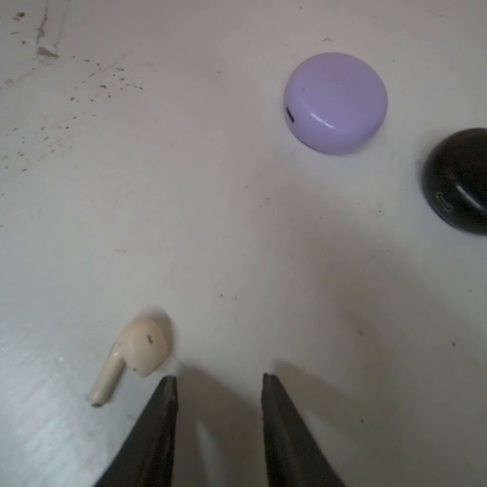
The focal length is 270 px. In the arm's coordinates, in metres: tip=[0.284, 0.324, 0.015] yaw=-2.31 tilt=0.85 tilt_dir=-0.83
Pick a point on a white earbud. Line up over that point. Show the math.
White earbud: at (141, 347)
Spot straight below the gripper: (215, 389)
Gap right in the image ~ -0.026 m
Gap up in the image ~ 0.014 m
Image right, in the arm's axes = (cos(yaw), sin(yaw)) = (cos(-2.31), sin(-2.31)) = (-0.674, -0.739)
Image up, in the arm's axes = (-sin(yaw), cos(yaw)) = (0.739, -0.674)
Move = gap right * image right + gap up * image up = -0.026 * (-0.674, -0.739) + 0.014 * (0.739, -0.674) = (0.028, 0.010) m
Target = tip + move = (0.284, 0.324) + (0.028, 0.010) = (0.312, 0.334) m
Length of the move = sqrt(0.028**2 + 0.010**2) = 0.030 m
Lined up before the move (within 0.02 m)? 0.030 >= 0.02, so no
